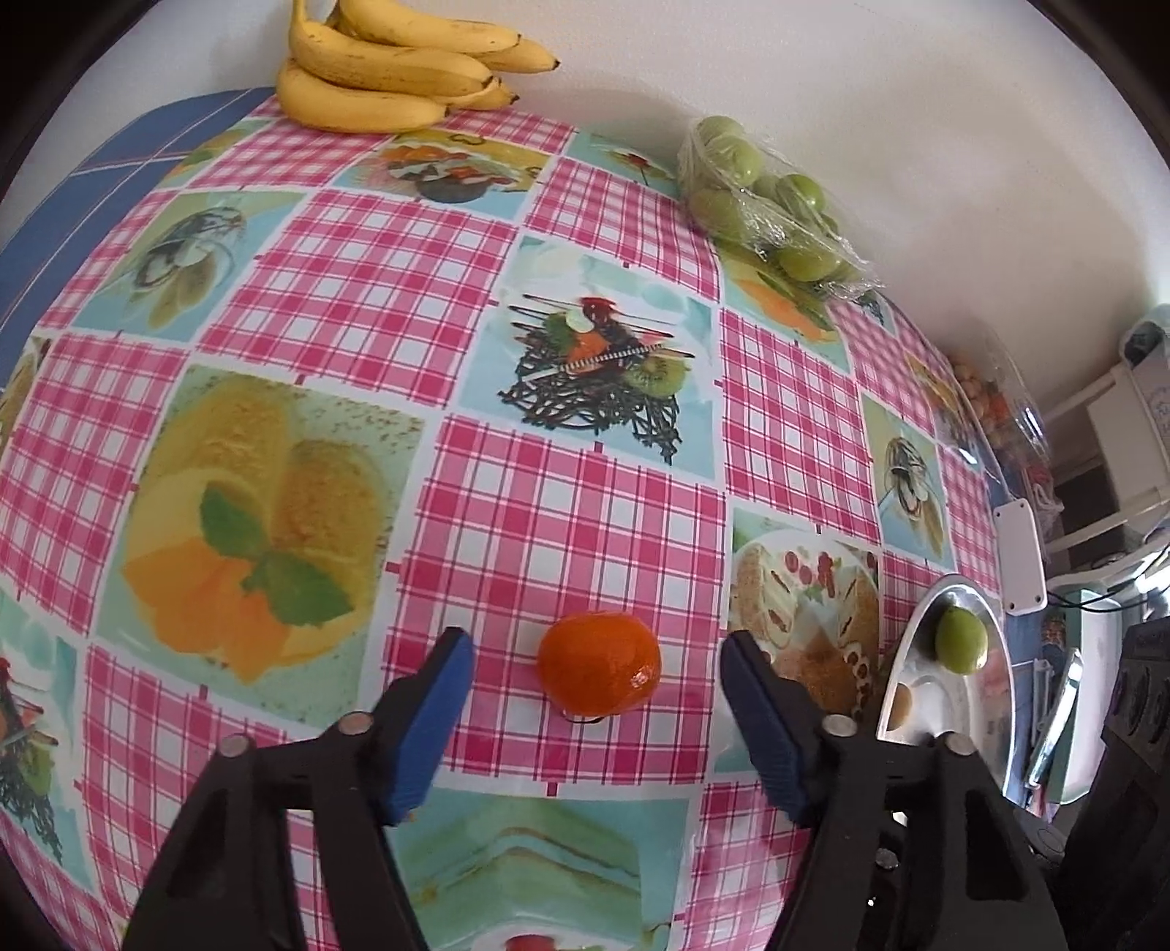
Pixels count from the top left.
Operator: What's farther from the viewpoint: the silver metal bowl located at [932, 711] or the tangerine located at [599, 665]? Use a full sentence.
Robot: Of the silver metal bowl located at [932, 711] and the tangerine located at [599, 665], the one sitting further away is the silver metal bowl.
Operator: need width of the tangerine located at [599, 665]
I need it in mm. Use a full sentence.
Robot: The tangerine located at [599, 665] has a width of 36 millimetres.
